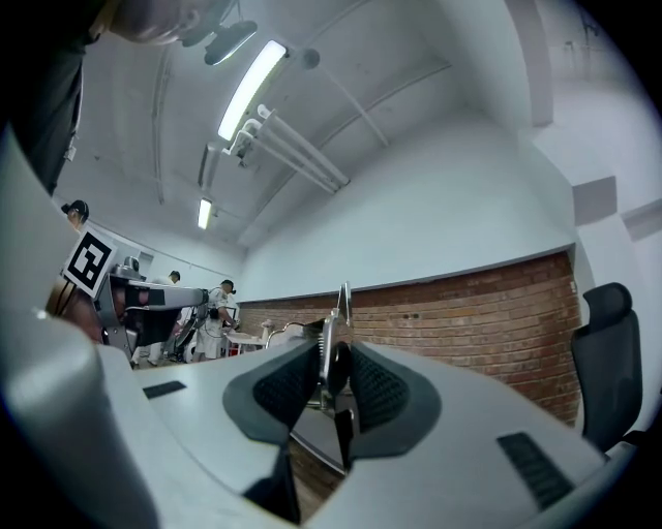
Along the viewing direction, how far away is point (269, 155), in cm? Roughly 182 cm.
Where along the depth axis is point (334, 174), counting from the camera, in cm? Roughly 168 cm.
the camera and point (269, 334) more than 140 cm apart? Yes.
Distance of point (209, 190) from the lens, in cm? Roughly 187 cm.
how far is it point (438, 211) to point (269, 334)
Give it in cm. Roughly 249 cm.
